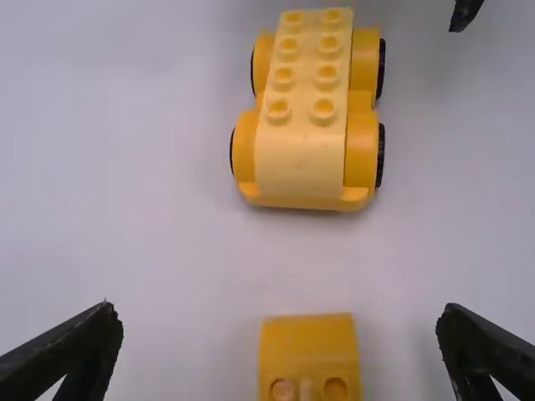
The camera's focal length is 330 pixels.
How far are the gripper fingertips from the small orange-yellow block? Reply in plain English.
The straight-line distance between the gripper tips and the small orange-yellow block is 0.017 m.

